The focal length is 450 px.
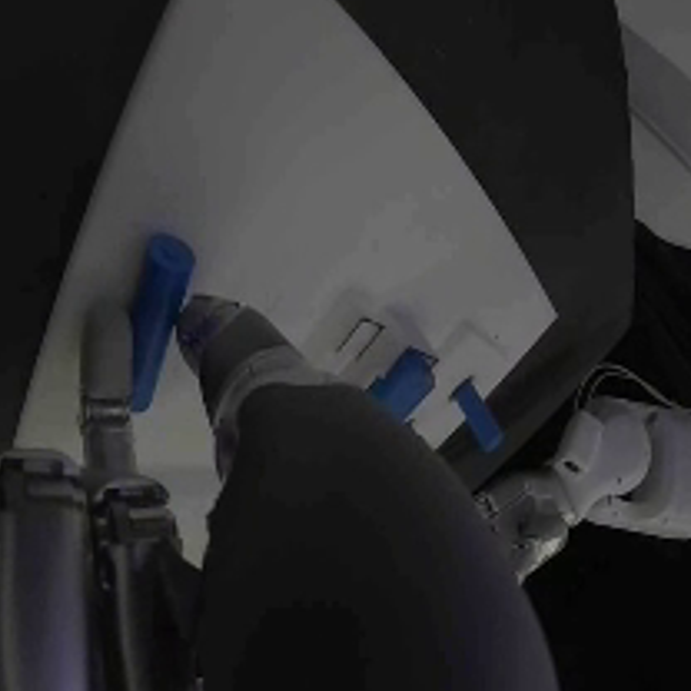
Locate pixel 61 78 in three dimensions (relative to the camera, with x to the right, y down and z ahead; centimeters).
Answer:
(-6.1, -5.3, 8.4)

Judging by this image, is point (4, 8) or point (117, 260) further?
point (117, 260)

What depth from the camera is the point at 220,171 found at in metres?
0.123

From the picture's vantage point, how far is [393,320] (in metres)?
0.232

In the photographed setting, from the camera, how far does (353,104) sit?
0.139 meters

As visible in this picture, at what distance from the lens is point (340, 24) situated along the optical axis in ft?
0.394

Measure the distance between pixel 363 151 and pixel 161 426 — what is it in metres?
0.118

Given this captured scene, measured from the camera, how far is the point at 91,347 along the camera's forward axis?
114 mm

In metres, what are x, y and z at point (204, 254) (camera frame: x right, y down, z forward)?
(-0.043, -0.024, 0.136)

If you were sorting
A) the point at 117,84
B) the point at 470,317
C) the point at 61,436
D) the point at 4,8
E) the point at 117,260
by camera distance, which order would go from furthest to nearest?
the point at 470,317, the point at 61,436, the point at 117,260, the point at 117,84, the point at 4,8

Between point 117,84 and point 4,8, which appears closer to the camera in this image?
point 4,8

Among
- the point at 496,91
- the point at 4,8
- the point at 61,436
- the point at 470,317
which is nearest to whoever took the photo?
the point at 4,8

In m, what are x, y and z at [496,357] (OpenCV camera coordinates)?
(0.119, 0.005, 0.353)

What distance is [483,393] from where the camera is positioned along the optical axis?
40.1 centimetres

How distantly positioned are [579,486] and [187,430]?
42.5 cm

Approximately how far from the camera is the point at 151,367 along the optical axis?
130 millimetres

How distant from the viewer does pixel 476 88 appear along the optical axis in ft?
0.566

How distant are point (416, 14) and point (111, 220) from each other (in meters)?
0.108

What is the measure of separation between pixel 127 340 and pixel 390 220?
0.110 meters

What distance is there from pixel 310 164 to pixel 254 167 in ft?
0.069

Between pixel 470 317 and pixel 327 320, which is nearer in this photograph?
pixel 327 320

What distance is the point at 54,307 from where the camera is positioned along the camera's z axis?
4.44 inches
